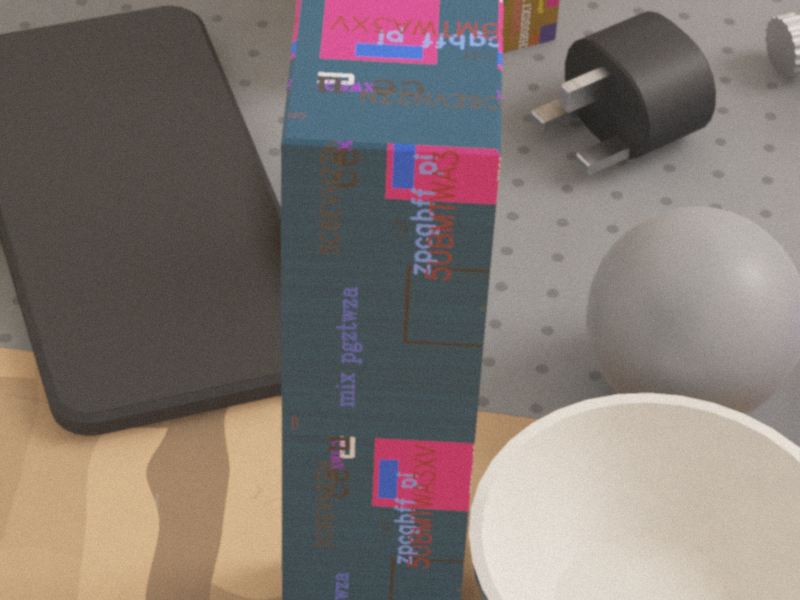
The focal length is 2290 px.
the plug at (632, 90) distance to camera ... 657 millimetres
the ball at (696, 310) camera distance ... 566 millimetres
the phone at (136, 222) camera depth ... 640 millimetres
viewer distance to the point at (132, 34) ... 698 millimetres
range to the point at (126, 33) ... 698 millimetres
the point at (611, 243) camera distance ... 653 millimetres
